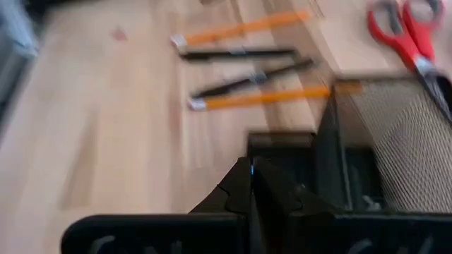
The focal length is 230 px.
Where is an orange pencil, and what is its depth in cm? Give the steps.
Pixel: (283, 18)
Endpoints: (172, 42), (307, 14)
Size in the image = √((307 − 172)² + (42 − 14)²) = 138 px
True size ≈ 17.9 cm
Depth = focal length × true size ÷ size in the image = 230 × 17.9 ÷ 138 = 29.8 cm
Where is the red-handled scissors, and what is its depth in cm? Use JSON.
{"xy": [408, 39], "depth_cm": 23.4}
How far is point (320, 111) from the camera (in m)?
0.223
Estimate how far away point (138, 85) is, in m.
0.279
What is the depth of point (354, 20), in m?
0.272
